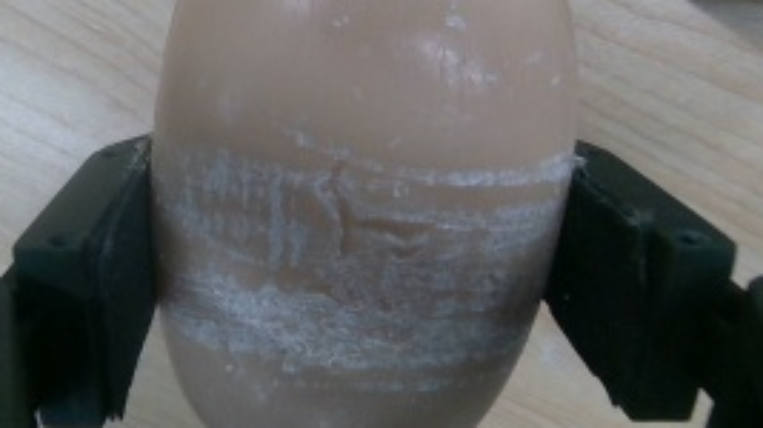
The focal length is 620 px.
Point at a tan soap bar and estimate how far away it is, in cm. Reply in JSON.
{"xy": [364, 161], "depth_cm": 7.1}
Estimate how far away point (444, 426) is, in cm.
8.4
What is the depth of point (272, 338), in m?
0.080
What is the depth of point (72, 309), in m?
0.066
